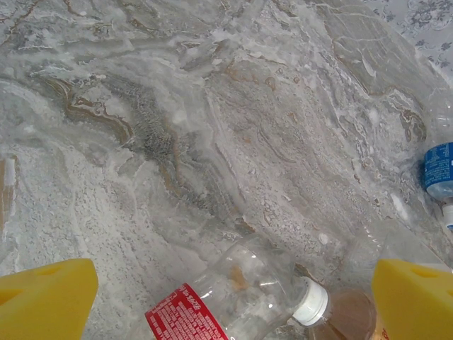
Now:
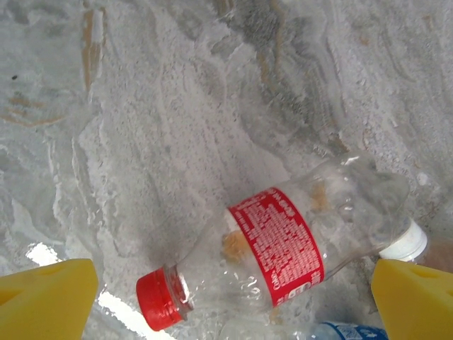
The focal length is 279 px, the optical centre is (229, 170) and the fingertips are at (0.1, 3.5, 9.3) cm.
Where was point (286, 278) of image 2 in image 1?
out of view
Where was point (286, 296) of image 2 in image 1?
out of view
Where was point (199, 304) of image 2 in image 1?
out of view
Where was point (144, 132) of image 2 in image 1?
[62, 255]
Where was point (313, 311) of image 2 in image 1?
out of view
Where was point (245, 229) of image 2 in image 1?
[158, 332]
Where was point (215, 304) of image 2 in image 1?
out of view
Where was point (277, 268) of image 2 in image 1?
out of view
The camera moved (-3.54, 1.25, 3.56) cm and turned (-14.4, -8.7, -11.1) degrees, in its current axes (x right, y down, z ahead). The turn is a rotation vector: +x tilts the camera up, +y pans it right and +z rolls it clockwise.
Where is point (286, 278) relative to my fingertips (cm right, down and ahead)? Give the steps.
In image 1: out of view, so can't triangulate
Estimated depth ≈ 13.6 cm
Right of the camera = (x − centre x) × depth / focal length = (286 − 229) × 13.6 / 279 = 2.8 cm
Down from the camera = (y − centre y) × depth / focal length = (278 − 170) × 13.6 / 279 = 5.3 cm
From the fingertips = (right, down, depth) − fingertips = (2.8, 5.3, 13.6) − (0.1, 3.5, 9.3) = (2.7, 1.8, 4.3) cm
Between the fingers? no
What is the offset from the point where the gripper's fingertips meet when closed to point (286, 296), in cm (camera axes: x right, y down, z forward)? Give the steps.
In image 1: out of view, so can't triangulate
Estimated depth ≈ 14.1 cm
Right of the camera = (x − centre x) × depth / focal length = (286 − 229) × 14.1 / 279 = 2.9 cm
Down from the camera = (y − centre y) × depth / focal length = (296 − 170) × 14.1 / 279 = 6.4 cm
From the fingertips = (right, down, depth) − fingertips = (2.9, 6.4, 14.1) − (0.1, 3.5, 9.3) = (2.8, 2.9, 4.8) cm
Between the fingers? no
